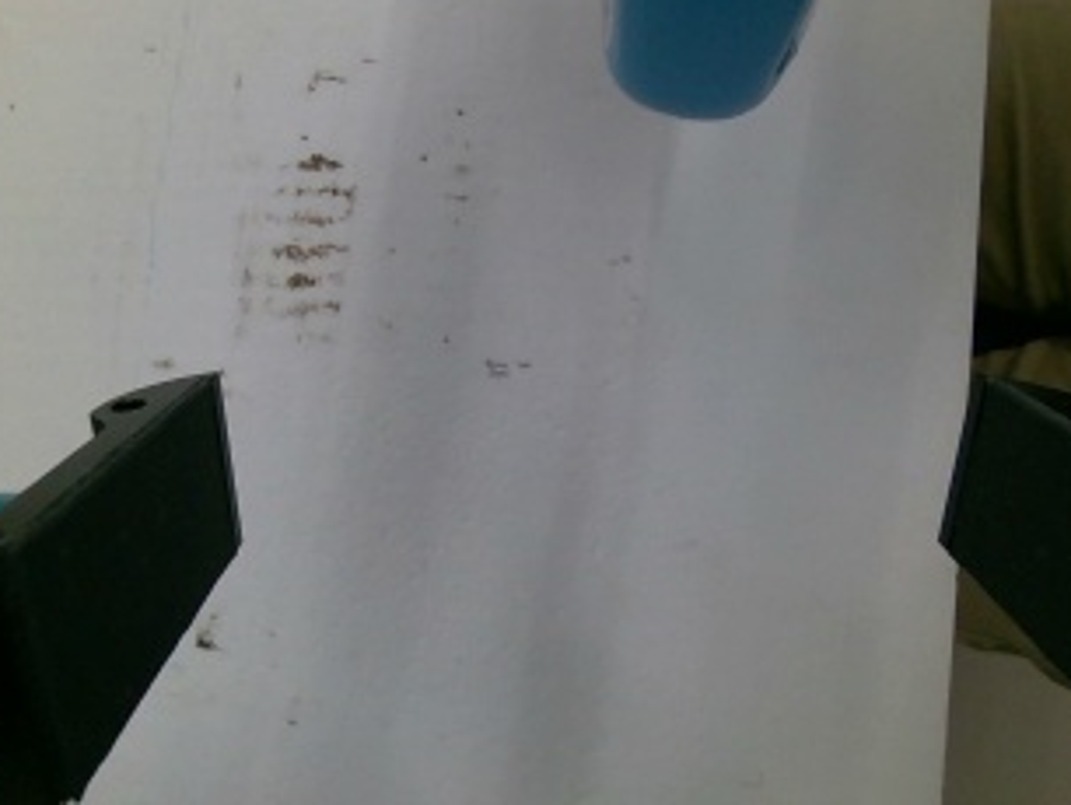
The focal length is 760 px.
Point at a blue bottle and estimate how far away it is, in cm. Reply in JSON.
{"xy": [705, 19], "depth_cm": 14.7}
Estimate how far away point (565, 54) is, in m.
0.281
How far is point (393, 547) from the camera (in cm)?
26.9
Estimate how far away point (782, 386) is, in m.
0.263
